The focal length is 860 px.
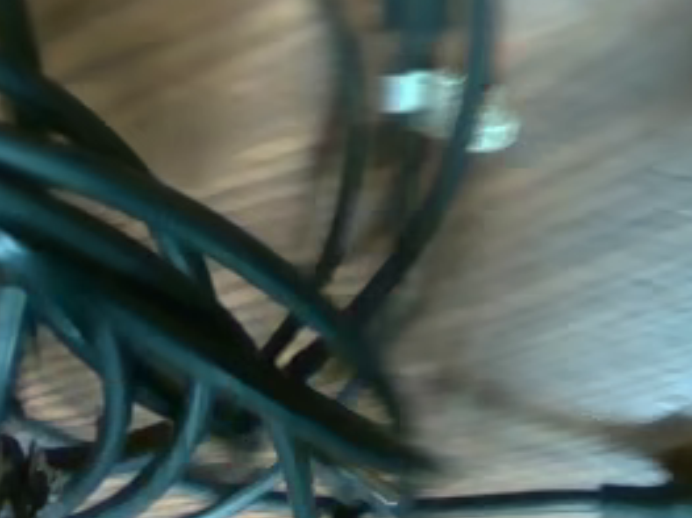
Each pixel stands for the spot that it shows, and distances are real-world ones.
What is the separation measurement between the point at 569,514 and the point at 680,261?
0.06 metres

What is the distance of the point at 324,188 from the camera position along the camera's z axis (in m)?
0.17

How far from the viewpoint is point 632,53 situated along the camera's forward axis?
132 mm

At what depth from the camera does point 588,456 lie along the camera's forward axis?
0.557 ft

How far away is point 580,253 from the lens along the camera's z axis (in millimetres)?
151

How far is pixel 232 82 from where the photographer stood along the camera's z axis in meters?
0.16

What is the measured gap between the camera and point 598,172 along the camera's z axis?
143 millimetres

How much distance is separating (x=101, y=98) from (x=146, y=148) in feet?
0.04

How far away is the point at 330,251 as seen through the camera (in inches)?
6.78

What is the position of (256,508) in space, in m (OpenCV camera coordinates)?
(-0.021, 0.060, 0.214)

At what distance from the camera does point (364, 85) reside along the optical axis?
6.03 inches

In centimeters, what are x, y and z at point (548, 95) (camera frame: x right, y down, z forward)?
(3.4, -2.8, 14.0)

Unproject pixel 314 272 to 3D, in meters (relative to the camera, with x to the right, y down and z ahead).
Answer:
(-0.006, 0.002, 0.176)

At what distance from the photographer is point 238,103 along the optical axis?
16.5 cm
